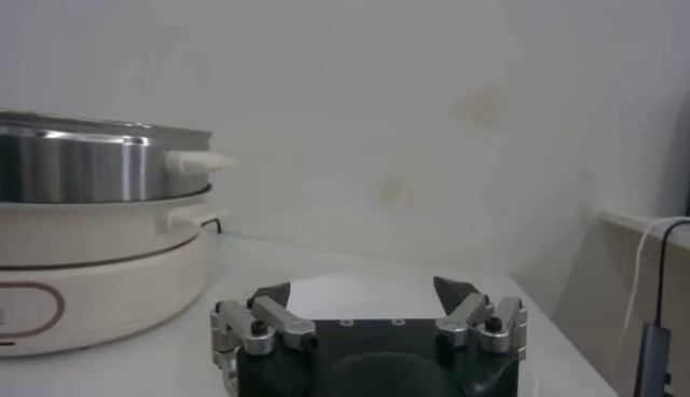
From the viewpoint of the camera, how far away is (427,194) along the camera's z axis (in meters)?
0.707

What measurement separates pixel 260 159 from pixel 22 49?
2.063ft

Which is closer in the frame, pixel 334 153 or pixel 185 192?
pixel 185 192

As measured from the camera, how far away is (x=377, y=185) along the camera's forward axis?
71.9 centimetres

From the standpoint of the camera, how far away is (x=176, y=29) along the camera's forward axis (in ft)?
2.507

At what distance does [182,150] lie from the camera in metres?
0.380

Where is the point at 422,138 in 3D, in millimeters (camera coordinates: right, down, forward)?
(145, -130, 694)

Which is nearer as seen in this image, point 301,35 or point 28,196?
point 28,196

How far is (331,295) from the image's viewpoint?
50.3cm

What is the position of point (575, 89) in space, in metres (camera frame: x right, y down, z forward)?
(0.417, -0.212, 0.644)

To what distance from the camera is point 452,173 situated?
695 millimetres

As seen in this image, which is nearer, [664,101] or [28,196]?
[28,196]

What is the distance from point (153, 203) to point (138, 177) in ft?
0.096

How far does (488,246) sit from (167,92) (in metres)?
0.756

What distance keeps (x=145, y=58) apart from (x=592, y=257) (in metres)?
1.021

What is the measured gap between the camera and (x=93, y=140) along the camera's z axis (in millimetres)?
312

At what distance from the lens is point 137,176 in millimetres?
343

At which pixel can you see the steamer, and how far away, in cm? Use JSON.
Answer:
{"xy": [98, 216], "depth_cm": 32.5}
